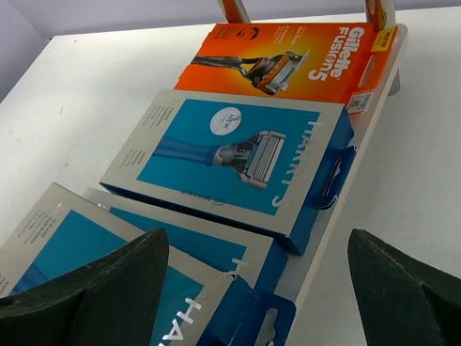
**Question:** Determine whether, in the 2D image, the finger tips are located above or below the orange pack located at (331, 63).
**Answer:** In the 2D image, the finger tips are below the orange pack located at (331, 63).

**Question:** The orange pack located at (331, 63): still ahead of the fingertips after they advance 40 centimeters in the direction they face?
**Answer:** No.

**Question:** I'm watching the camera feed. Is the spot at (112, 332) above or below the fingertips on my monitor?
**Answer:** The spot at (112, 332) appears below the fingertips in the image.

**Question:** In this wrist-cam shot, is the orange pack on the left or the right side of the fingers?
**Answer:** Right, as far as I can tell.

